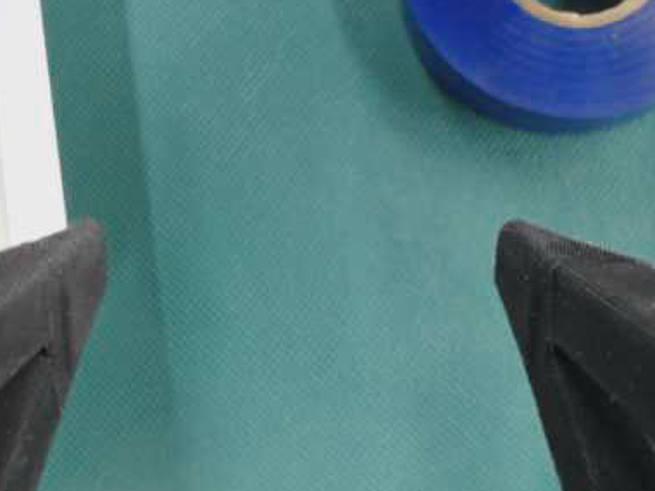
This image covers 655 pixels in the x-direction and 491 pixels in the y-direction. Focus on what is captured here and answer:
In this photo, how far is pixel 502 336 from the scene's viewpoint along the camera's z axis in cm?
24.1

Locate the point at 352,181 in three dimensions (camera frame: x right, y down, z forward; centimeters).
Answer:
(0.6, -1.4, 24.4)

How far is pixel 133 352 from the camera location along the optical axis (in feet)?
0.79

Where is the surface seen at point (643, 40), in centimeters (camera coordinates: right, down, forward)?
(6.5, -4.2, 22.8)

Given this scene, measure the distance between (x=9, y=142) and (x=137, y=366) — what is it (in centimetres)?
6.1

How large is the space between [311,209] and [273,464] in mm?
56

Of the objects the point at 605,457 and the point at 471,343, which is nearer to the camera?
the point at 605,457

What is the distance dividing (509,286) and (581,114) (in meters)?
0.08

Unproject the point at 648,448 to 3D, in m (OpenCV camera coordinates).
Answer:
(0.037, 0.024, 0.131)

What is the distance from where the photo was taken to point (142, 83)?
0.24 metres

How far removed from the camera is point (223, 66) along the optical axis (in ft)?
0.81

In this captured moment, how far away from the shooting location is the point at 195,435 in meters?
0.24

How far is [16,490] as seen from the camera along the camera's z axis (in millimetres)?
136

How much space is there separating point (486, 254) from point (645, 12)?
0.198 feet

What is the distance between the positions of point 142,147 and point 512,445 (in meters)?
0.10

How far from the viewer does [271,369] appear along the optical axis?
24.0 cm

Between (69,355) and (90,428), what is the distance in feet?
0.29

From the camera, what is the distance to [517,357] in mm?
240

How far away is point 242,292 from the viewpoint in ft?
0.79

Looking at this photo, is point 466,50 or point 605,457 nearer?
point 605,457
